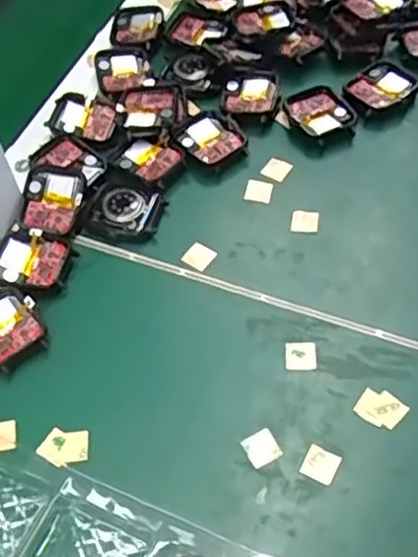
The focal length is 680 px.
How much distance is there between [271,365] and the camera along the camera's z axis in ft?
1.146

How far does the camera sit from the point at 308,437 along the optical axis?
1.071ft

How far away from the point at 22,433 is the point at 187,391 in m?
0.086

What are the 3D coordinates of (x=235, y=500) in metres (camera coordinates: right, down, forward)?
(0.012, 0.103, 0.310)

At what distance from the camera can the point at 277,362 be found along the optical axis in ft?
1.150

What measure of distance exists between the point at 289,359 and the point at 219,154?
0.483 ft

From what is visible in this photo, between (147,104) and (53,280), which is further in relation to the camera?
(147,104)

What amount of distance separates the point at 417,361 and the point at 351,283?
5.8 cm

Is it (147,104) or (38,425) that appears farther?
(147,104)

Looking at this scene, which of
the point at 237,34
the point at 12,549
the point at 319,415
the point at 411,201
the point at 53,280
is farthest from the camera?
the point at 237,34

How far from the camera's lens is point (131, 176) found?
1.373ft

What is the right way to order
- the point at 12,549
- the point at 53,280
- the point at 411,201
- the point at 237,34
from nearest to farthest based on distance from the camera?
the point at 12,549 → the point at 53,280 → the point at 411,201 → the point at 237,34

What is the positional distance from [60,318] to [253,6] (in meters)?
0.279

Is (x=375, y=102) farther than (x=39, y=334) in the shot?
Yes

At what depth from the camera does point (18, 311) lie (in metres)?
0.366

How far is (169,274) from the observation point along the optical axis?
1.267ft

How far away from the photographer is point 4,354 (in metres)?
0.352

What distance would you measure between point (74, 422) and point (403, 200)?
0.769 ft

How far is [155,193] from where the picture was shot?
41.3cm

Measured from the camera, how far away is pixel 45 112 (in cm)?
45.8

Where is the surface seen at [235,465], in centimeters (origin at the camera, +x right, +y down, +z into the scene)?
(1.3, 9.0, 32.0)

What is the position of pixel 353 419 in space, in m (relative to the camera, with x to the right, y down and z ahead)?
(0.071, 0.069, 0.330)

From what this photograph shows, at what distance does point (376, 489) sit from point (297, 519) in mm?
39
